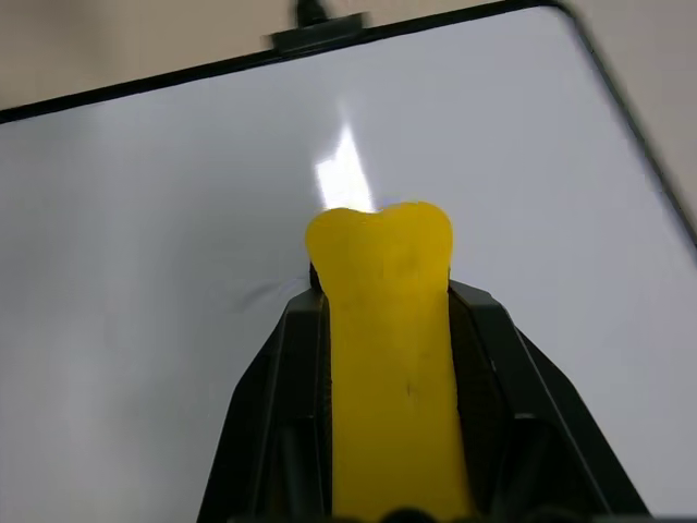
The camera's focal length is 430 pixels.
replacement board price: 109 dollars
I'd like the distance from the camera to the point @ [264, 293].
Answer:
about 11.3 centimetres
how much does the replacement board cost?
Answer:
109 dollars
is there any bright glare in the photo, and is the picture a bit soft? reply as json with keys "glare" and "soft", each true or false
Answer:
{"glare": true, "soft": true}
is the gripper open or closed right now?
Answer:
it's closed around the yellow object.
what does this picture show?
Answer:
a black gripper holding a long yellow object over a white board with a black frame.
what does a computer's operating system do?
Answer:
it manages the hardware and lets other programs run.
